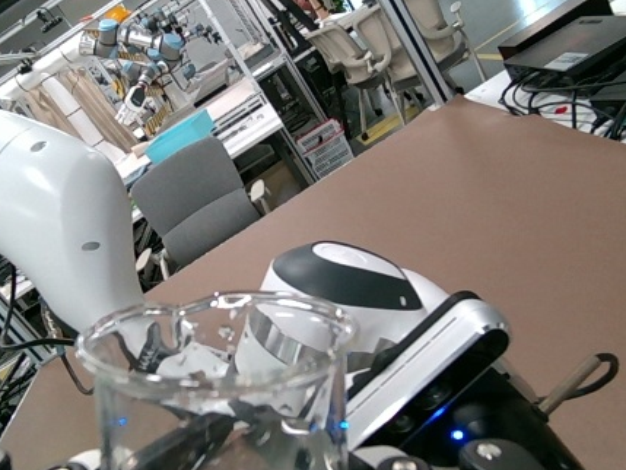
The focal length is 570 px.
Q1. I'd like the distance from the camera to the spot at pixel (x=79, y=409). (Unit: mm)
A1. Depth: 1029 millimeters.

Q2. Which of the spot at pixel (x=384, y=432) and the spot at pixel (x=234, y=297) is the camera farther from?
A2. That's the spot at pixel (x=384, y=432).

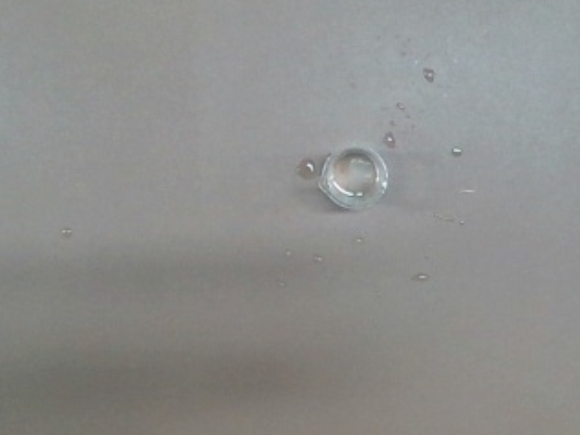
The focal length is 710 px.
Q3. I'd like the distance from the camera to the spot at pixel (x=352, y=286). (Unit: mm)
A3. Depth: 617 millimeters.

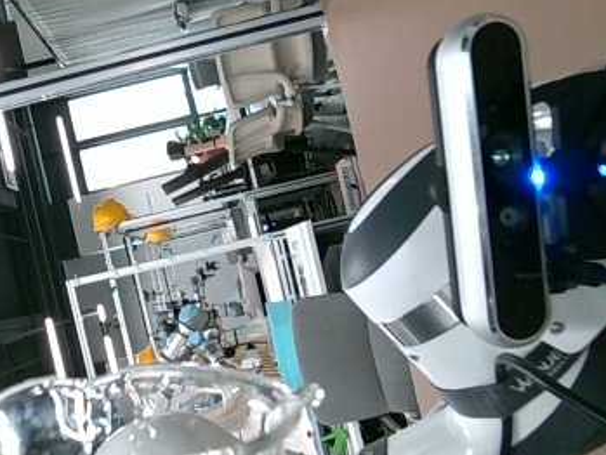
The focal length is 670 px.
Q4. I'd like the distance from the camera to the spot at pixel (x=162, y=447). (Unit: mm)
A4. Depth: 115 millimeters.

